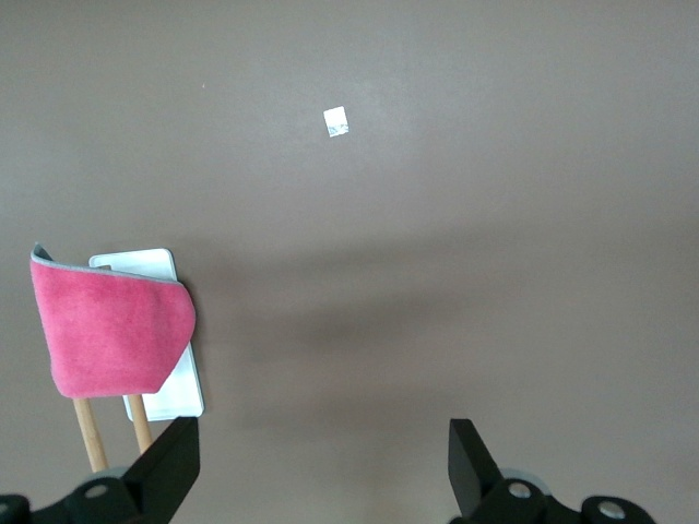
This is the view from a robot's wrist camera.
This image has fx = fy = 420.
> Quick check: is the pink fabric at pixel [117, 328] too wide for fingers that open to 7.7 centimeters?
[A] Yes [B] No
A
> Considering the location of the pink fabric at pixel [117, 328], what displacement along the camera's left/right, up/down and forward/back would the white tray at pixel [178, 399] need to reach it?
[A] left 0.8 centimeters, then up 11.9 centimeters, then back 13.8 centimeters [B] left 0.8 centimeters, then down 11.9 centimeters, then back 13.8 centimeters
A
